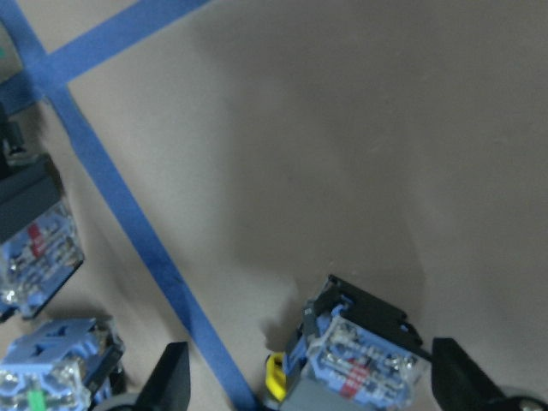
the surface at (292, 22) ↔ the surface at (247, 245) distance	8 cm
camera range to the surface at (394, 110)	13 cm
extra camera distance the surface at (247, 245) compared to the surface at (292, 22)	2 cm
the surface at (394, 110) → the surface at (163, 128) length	8 cm
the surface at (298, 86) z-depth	13 cm
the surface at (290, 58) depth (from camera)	13 cm
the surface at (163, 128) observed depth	13 cm
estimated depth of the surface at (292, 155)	13 cm
